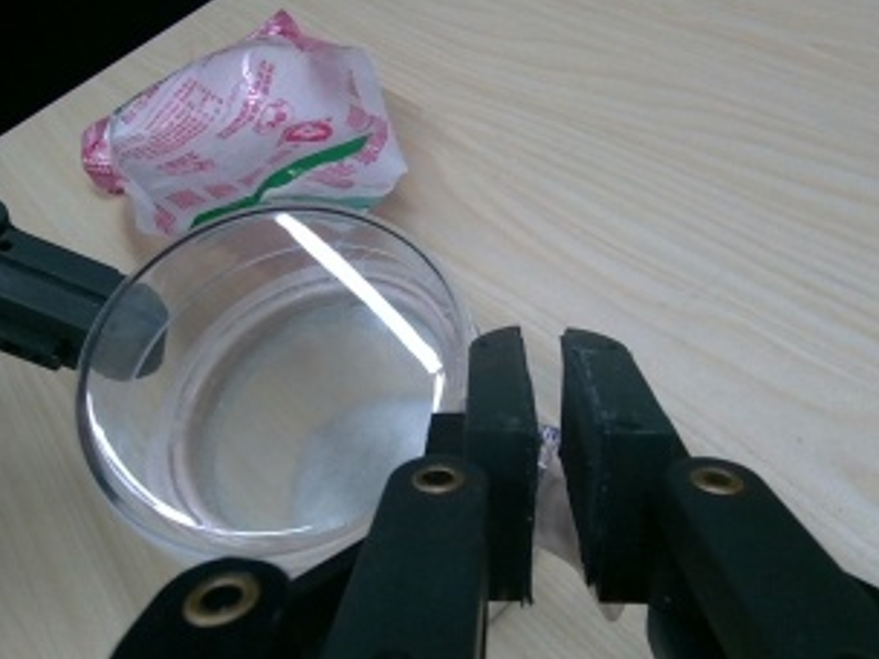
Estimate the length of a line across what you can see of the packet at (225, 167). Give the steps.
True size ≈ 11.5 cm
Edge pixels: (138, 218), (377, 78)
Apparent size = sqrt((377 - 138)^2 + (218 - 78)^2) = 277 px
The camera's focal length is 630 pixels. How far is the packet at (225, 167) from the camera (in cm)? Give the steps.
Distance = focal length * true size / apparent size = 630 * 11.5 / 277 = 26.2 cm
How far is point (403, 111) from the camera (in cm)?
34.0
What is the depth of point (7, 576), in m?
0.235
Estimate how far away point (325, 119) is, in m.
0.268
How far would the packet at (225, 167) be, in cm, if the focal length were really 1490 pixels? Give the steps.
Distance = focal length * true size / apparent size = 1490 * 11.5 / 277 = 61.9 cm
